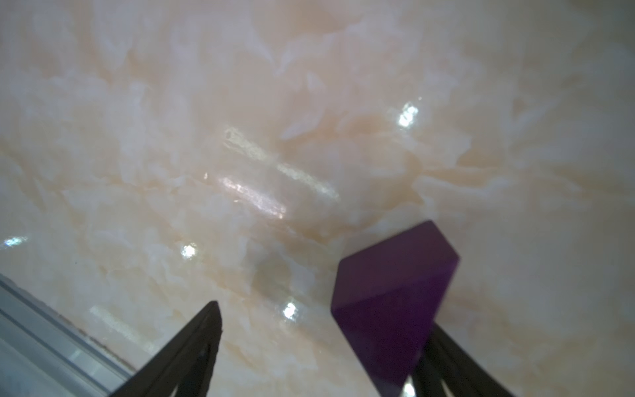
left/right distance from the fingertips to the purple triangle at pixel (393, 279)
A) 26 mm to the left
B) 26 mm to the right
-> B
